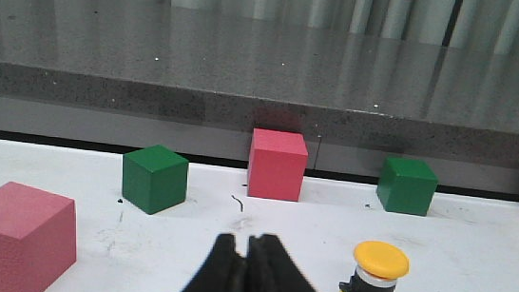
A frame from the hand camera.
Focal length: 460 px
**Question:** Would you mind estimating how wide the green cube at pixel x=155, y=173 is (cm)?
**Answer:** About 6.3 centimeters.

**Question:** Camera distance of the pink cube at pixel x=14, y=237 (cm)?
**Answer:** It's about 31.0 centimeters away.

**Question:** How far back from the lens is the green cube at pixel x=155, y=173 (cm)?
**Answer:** Roughly 44.5 centimeters.

